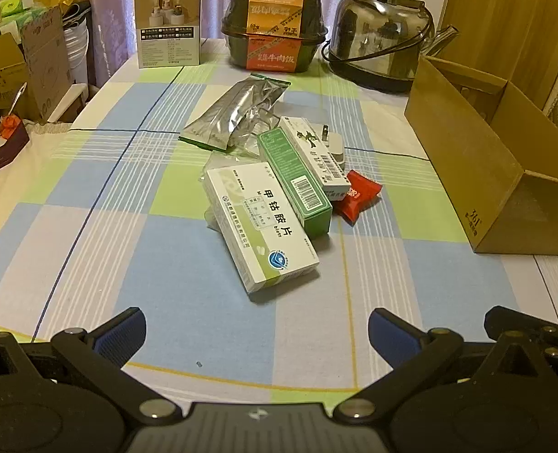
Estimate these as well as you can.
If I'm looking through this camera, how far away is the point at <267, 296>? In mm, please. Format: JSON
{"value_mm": 314}
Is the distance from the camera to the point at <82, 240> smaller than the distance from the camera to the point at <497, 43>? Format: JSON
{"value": true}
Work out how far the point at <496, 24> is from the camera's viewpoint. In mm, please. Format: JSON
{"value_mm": 691}
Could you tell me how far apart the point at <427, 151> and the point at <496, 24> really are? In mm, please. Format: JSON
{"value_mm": 613}
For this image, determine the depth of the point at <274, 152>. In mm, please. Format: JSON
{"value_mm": 349}
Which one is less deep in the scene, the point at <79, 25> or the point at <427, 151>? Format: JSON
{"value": "point at <427, 151>"}
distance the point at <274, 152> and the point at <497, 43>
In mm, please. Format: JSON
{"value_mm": 883}
